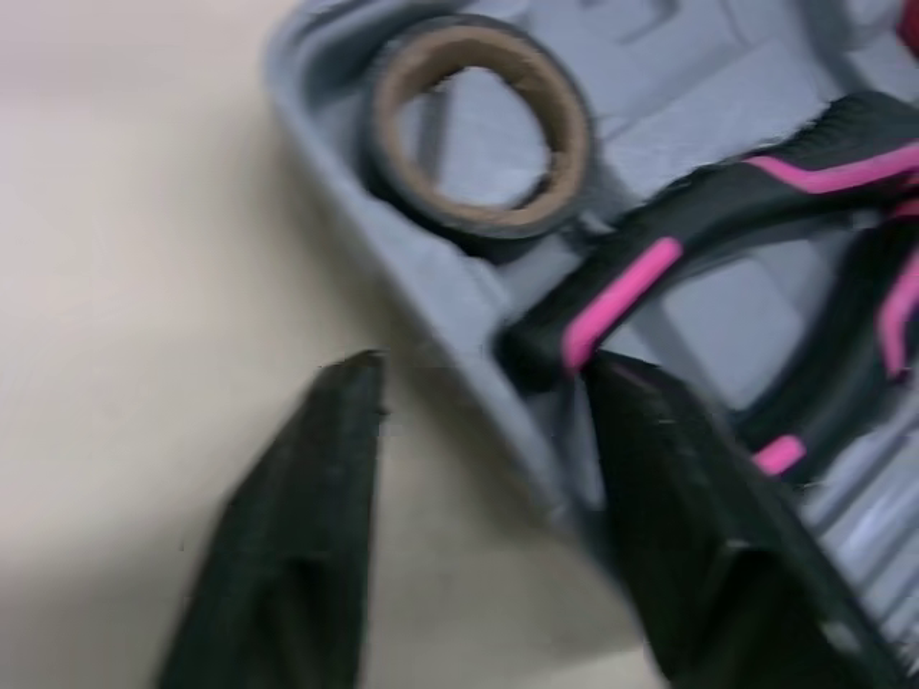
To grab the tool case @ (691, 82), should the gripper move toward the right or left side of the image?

Right.

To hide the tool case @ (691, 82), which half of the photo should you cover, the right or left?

Right.

